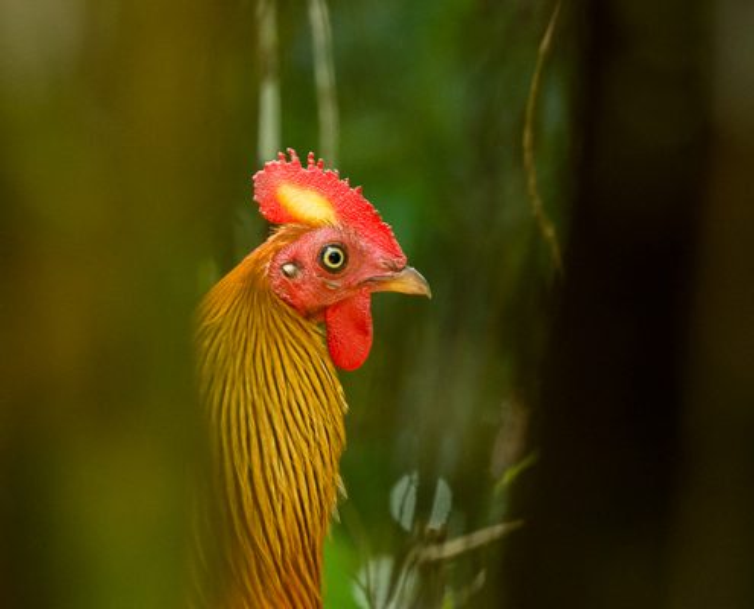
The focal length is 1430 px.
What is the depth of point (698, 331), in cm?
31.1
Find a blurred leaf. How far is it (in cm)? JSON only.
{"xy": [404, 500], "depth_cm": 61.6}
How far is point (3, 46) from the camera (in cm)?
27.2
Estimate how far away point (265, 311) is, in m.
0.57
